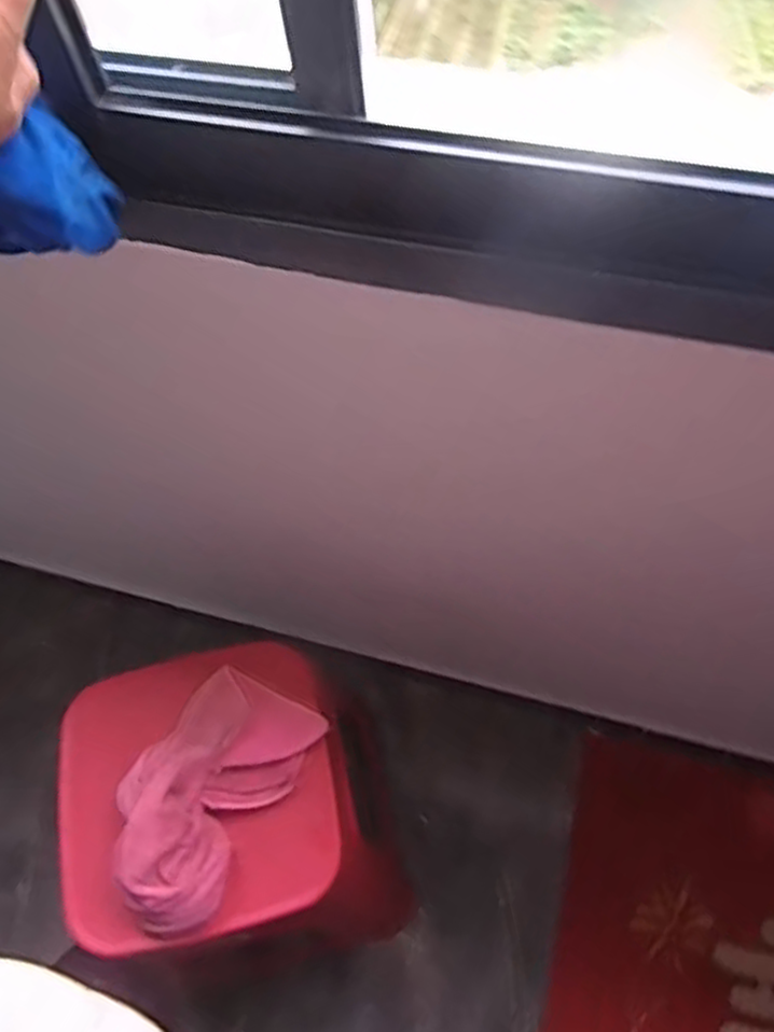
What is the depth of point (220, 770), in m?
0.755
